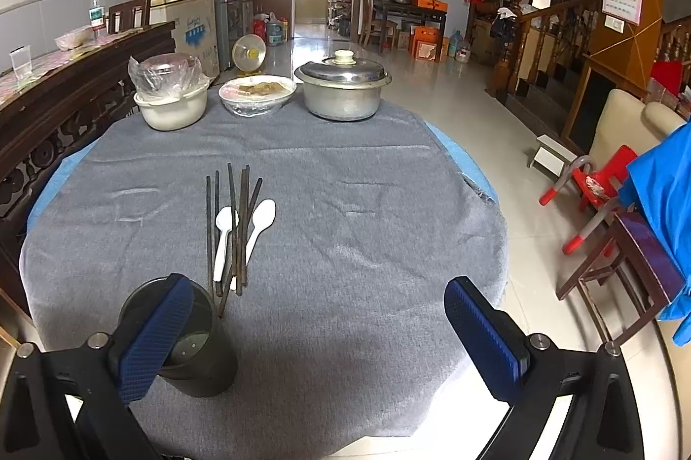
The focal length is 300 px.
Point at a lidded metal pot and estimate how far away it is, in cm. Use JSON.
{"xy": [344, 89], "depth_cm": 59.1}
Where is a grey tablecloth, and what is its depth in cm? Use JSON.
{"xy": [336, 235], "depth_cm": 39.3}
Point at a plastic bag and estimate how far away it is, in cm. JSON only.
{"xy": [173, 82], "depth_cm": 55.0}
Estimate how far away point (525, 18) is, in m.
2.106
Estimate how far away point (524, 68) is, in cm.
243.5
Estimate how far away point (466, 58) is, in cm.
389.2
